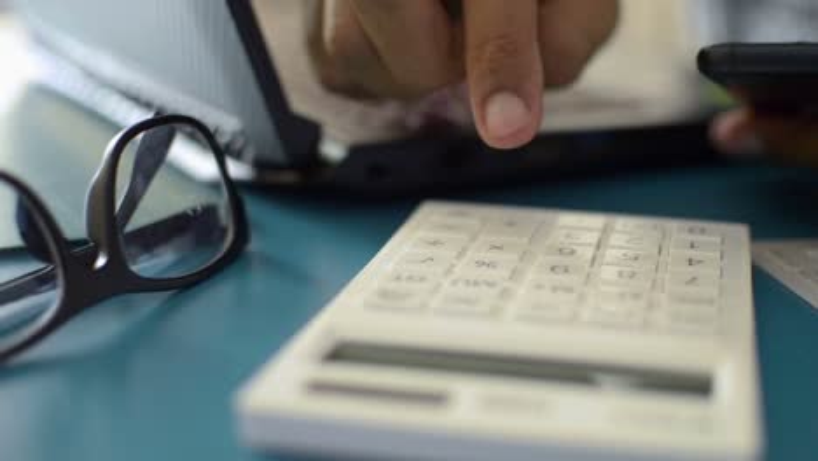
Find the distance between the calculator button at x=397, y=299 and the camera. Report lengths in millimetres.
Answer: approx. 306mm
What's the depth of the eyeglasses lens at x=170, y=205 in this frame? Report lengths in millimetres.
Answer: approx. 368mm
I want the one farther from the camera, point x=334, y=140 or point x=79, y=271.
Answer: point x=334, y=140
